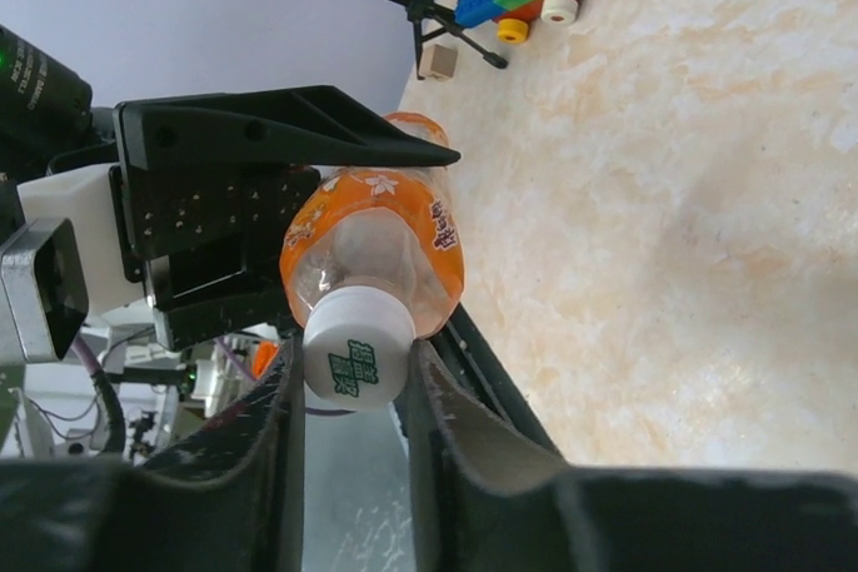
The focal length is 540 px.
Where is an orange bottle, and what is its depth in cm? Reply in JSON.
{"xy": [372, 249], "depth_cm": 16.5}
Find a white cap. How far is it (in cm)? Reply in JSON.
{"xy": [360, 324], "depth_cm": 13.4}
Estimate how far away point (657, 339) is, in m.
0.322
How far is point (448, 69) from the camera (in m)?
0.616
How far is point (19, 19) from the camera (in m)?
0.633
